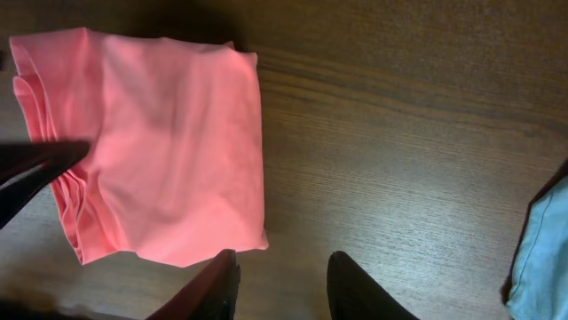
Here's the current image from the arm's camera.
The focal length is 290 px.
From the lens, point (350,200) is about 0.283 metres away.
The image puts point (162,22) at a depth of 0.245 metres.
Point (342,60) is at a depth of 0.244 metres.
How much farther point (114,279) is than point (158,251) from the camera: 0.103 metres.
